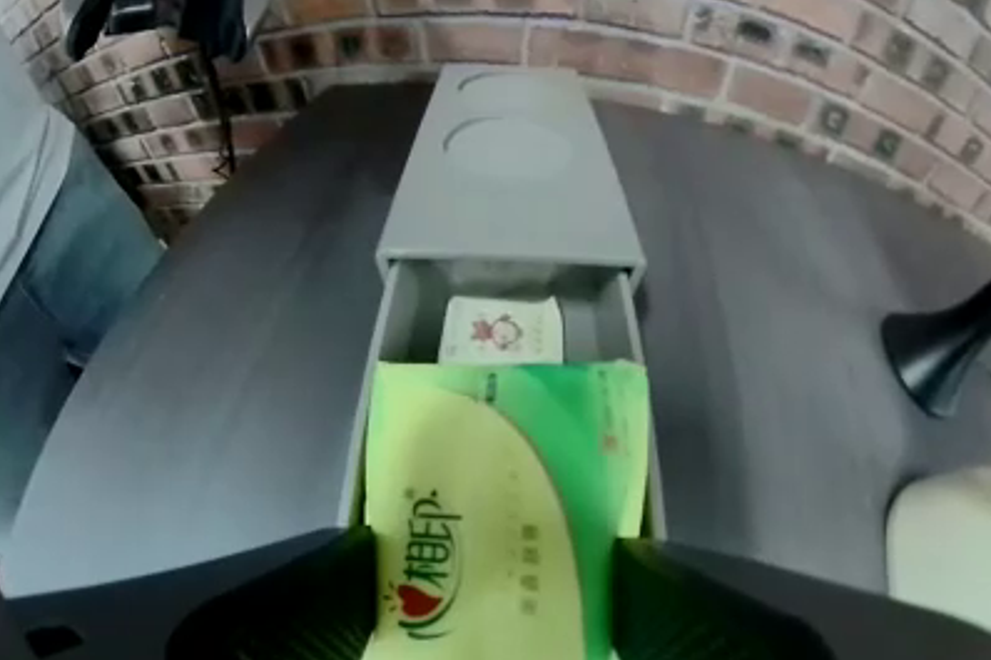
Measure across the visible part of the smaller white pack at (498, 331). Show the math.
Real span ≈ 5.9 cm
Edge pixels: (444, 331), (561, 331)
Span in the image = 561 − 444 = 117 px
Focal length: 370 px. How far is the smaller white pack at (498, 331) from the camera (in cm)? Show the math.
Depth = focal length × real span ÷ span in the image = 370 × 5.9 ÷ 117 = 18.7 cm
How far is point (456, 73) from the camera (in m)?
0.267
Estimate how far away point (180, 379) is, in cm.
19.7
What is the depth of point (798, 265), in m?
0.257
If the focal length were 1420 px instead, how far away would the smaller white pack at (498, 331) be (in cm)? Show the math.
Depth = focal length × real span ÷ span in the image = 1420 × 5.9 ÷ 117 = 71.6 cm
